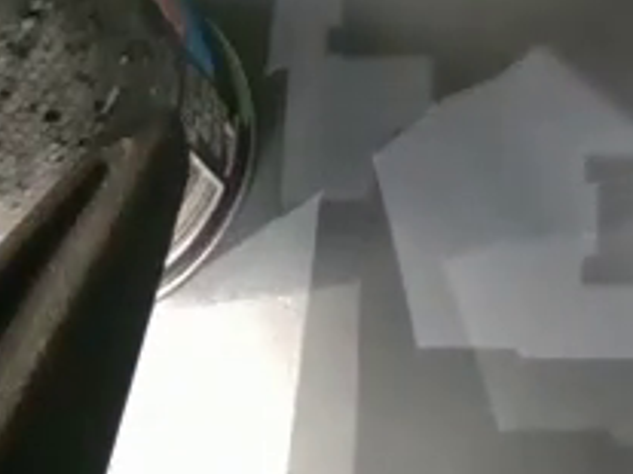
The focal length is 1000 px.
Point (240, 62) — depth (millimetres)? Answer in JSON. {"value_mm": 208}
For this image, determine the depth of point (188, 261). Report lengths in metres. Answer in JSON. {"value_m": 0.195}
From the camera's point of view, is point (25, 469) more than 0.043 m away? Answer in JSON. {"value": true}
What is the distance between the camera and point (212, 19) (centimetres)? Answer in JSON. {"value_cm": 21.1}
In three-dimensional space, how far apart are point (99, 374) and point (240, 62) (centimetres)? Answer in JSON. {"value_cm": 11.7}
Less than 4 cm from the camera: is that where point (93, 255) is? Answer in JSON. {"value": false}
